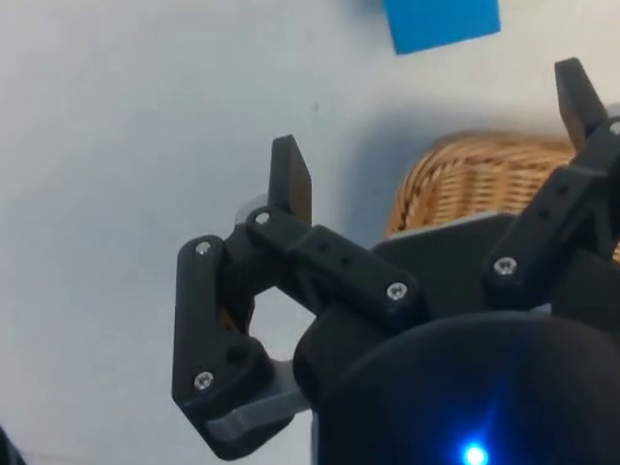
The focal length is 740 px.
[INFO] depth of the spot at (170, 234): 47.6 cm
[INFO] distance camera to the spot at (103, 313): 52.7 cm
[INFO] the spot at (14, 47) farther than the spot at (428, 18) by: 7.6 cm
